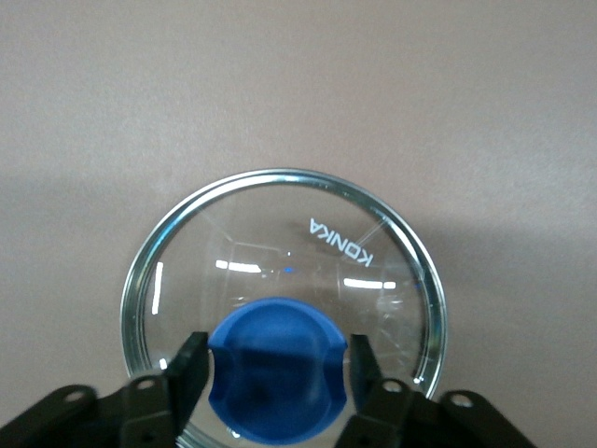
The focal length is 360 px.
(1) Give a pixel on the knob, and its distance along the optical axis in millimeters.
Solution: (277,379), 148 millimeters
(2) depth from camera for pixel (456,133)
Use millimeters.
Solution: 189 millimeters
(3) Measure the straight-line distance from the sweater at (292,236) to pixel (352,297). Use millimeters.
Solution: not in view
